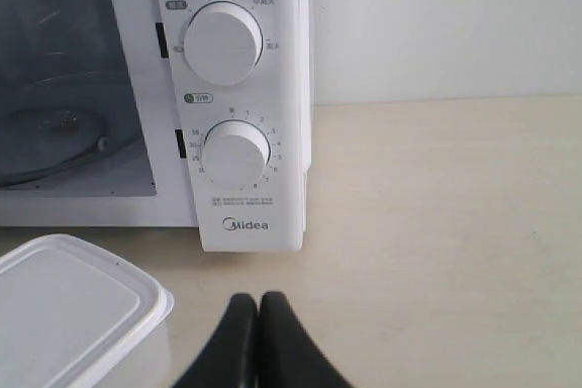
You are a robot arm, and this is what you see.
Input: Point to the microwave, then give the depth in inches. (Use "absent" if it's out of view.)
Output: [241, 166], 13.2 inches
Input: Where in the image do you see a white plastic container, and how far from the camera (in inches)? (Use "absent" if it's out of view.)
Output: [36, 327], 11.3 inches
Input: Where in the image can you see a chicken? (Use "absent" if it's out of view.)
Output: absent
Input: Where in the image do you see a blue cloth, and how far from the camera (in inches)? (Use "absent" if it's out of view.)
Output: absent
